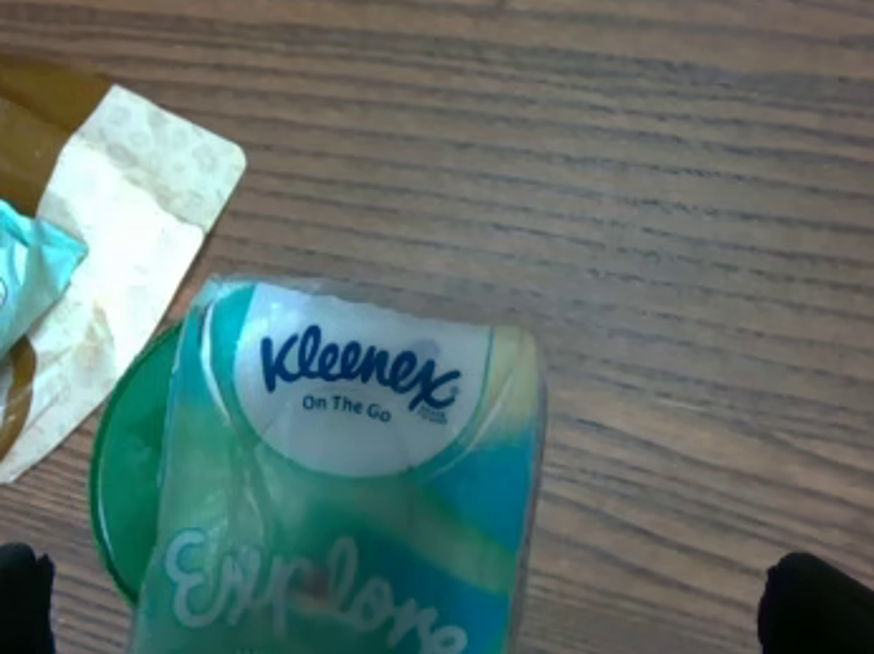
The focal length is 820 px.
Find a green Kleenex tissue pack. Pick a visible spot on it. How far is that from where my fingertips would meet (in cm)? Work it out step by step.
Where the fingertips would meet: pixel (425, 592), depth ≈ 9.5 cm
Green Kleenex tissue pack: pixel (322, 508), depth ≈ 11.1 cm
Forward = object depth - fingertip depth = 11.1 - 9.5 = 1.6 cm
Right of the fingertips ≈ -1.4 cm
Down from the fingertips ≈ -0.5 cm
Straight-line distance = √(forward² + right² + down²) = √(1.6² + (-1.4)² + (-0.5)²) = 2.2 cm
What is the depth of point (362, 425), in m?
0.114
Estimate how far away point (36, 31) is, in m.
0.239
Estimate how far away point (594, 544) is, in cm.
21.7
